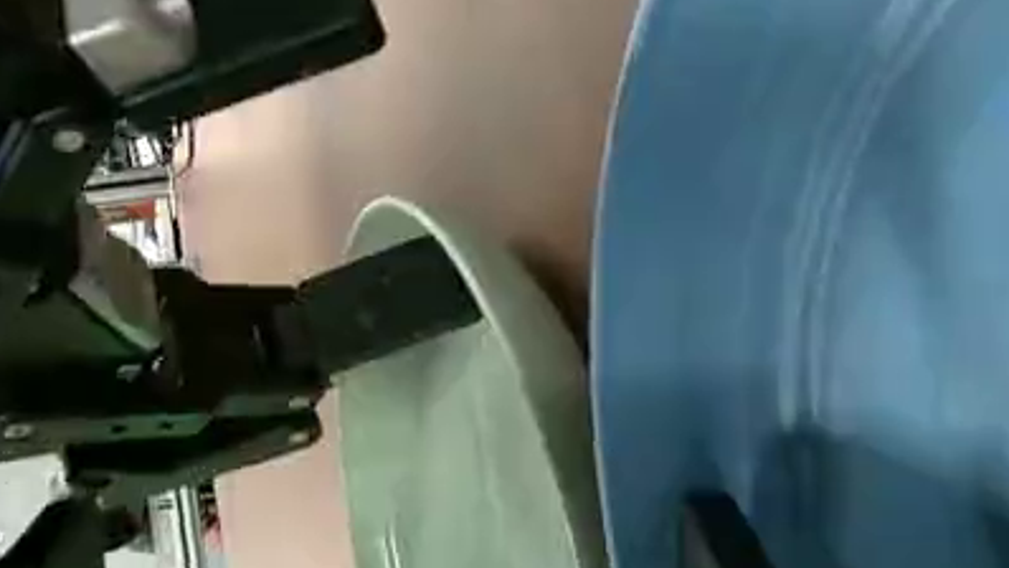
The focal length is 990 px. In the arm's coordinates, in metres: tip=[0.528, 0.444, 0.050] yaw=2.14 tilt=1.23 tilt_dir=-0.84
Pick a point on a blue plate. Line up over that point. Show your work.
Blue plate: pixel (926, 277)
Spot straight below the gripper: (553, 472)
Error right in the picture ≈ 0.047 m
Error up in the picture ≈ 0.049 m
Picture right, in the arm's axes = (cos(yaw), sin(yaw)) = (cos(2.14), sin(2.14)) = (-0.539, 0.842)
Picture up, in the arm's axes = (-sin(yaw), cos(yaw)) = (-0.842, -0.539)
Move = error right × picture right + error up × picture up = 0.047 × (-0.539, 0.842) + 0.049 × (-0.842, -0.539) = (-0.067, 0.013) m
Goal = tip + move = (0.528, 0.444) + (-0.067, 0.013) = (0.461, 0.457) m
Length of the move = √((-0.067)² + 0.013²) = 0.068 m
Already lined up (within 0.02 m)? 0.068 ≥ 0.02, so no
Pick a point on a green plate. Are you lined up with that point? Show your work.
Green plate: pixel (465, 437)
Spot straight below the gripper: (553, 472)
Error right in the picture ≈ -0.100 m
Error up in the picture ≈ -0.054 m (as if seen from straight overhead; perspective puts the point's pixel above the landing spot)
Picture right, in the arm's axes = (cos(yaw), sin(yaw)) = (cos(2.14), sin(2.14)) = (-0.539, 0.842)
Picture up, in the arm's axes = (-sin(yaw), cos(yaw)) = (-0.842, -0.539)
Move = error right × picture right + error up × picture up = -0.100 × (-0.539, 0.842) + (-0.054) × (-0.842, -0.539) = (0.099, -0.055) m
Goal = tip + move = (0.528, 0.444) + (0.099, -0.055) = (0.627, 0.389) m
Length of the move = √(0.099² + (-0.055)²) = 0.113 m
Lined up (within 0.02 m)? 0.113 ≥ 0.02, so no
